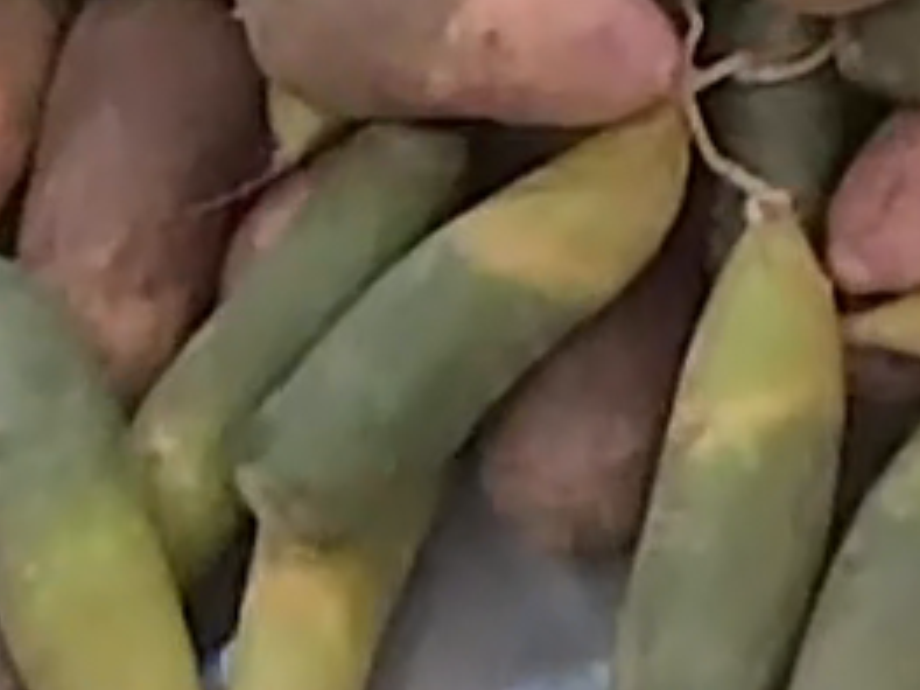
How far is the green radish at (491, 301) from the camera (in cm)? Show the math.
Edge pixels: (259, 525), (678, 111)
True size ≈ 19.0 cm
Size in pixels = sqrt((678 - 259)^2 + (525 - 111)^2) = 589 px
Focal length ≈ 2160 px
Depth = focal length * true size / size in pixels = 2160 * 19.0 / 589 = 69.7 cm
